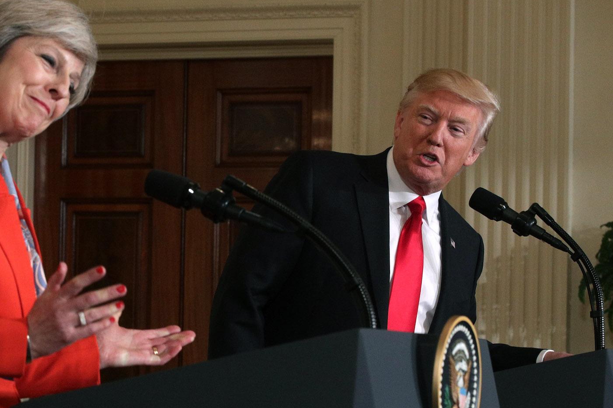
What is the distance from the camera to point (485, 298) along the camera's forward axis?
8.98 metres

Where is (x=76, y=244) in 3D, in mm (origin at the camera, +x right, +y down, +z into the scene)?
(-1182, 208, 10256)

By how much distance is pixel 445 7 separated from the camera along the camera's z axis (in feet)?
31.2

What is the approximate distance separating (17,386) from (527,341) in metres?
6.17

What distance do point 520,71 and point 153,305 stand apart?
2.25 metres

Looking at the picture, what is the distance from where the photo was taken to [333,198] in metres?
4.77

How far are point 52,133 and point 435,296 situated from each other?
19.4 feet

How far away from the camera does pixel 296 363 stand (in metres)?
2.25

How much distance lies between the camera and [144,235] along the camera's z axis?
10.2 meters

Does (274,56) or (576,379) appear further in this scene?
(274,56)

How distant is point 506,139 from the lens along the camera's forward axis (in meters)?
9.07

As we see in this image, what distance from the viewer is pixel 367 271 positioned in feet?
14.9

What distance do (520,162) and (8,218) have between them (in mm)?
6293

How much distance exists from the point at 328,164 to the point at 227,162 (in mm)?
5087

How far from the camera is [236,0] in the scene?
9834mm

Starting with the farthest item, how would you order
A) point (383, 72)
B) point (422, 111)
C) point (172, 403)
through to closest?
point (383, 72), point (422, 111), point (172, 403)

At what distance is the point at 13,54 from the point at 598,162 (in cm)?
619

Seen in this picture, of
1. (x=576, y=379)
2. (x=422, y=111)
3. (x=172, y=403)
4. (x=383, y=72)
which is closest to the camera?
(x=172, y=403)

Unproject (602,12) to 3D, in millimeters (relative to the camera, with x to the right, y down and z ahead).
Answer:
(1361, -880, 9210)

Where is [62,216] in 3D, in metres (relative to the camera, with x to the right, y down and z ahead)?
(-1.26, 0.07, 10.27)

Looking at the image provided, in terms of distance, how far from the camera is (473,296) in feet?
16.8

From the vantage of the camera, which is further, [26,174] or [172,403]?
[26,174]
